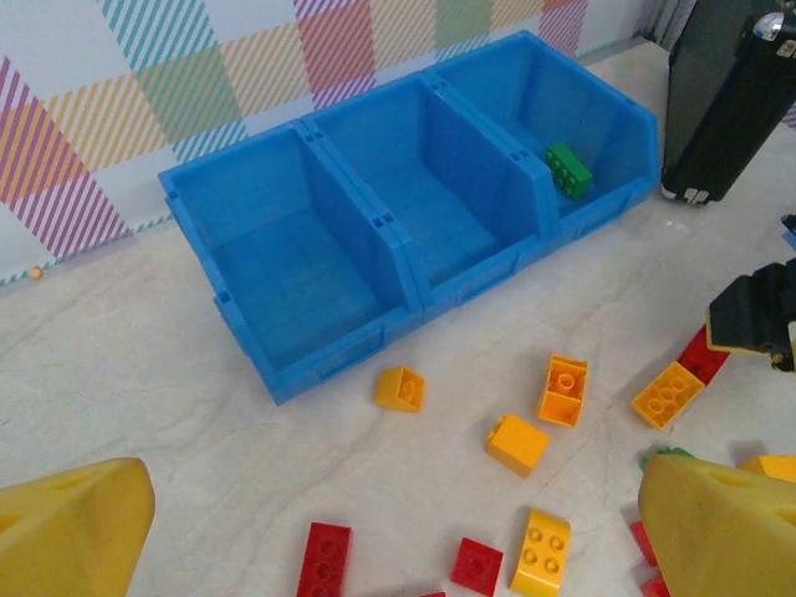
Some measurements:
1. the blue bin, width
0.249 m
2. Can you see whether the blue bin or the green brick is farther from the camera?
The green brick
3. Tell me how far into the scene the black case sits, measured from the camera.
0.451 m
